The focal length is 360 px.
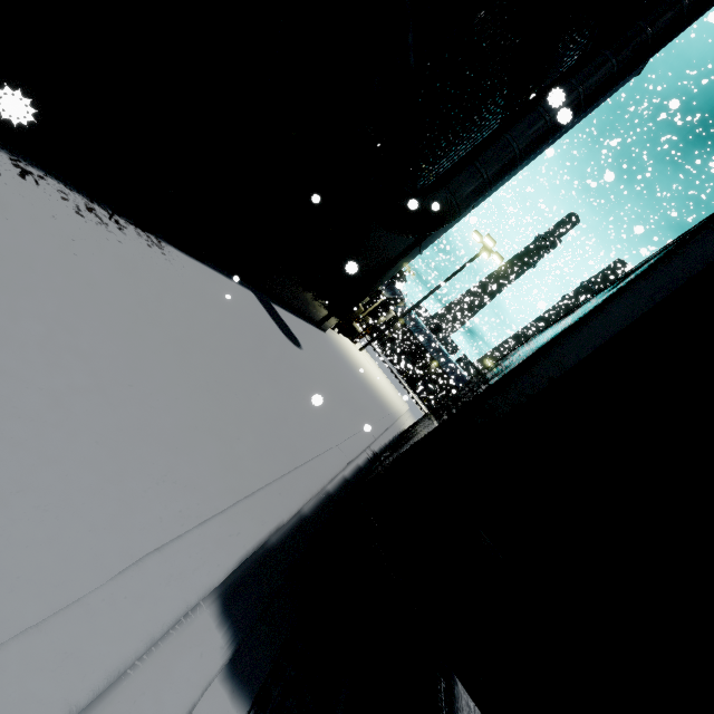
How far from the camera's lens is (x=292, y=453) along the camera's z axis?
4.34 meters

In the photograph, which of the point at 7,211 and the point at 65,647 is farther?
the point at 7,211

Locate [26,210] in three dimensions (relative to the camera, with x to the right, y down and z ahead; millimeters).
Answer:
(-2921, -1295, 3152)

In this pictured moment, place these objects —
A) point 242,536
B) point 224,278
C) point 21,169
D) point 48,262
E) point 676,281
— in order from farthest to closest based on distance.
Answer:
point 224,278
point 21,169
point 48,262
point 242,536
point 676,281

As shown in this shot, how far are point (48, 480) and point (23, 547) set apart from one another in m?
0.35

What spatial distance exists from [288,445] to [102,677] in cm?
295

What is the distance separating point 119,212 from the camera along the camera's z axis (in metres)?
4.88

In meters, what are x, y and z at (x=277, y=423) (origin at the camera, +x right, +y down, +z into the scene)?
(-1.01, 0.84, 4.53)

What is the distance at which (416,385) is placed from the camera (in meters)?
49.5

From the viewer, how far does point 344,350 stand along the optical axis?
1559cm

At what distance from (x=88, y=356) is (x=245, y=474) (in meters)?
1.56

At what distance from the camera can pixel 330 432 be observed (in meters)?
6.15

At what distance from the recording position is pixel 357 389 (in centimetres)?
1155

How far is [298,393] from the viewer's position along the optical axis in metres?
6.09

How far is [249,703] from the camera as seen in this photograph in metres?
2.14

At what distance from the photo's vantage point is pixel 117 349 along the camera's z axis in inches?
114

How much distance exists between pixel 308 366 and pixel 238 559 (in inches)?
227

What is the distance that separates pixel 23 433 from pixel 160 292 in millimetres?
2744

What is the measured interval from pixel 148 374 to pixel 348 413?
5587mm

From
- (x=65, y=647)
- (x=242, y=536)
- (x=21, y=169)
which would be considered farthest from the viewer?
(x=21, y=169)

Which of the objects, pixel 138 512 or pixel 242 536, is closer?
pixel 138 512

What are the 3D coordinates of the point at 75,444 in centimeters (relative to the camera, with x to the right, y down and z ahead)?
(-160, 50, 203)

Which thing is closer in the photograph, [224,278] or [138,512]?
[138,512]
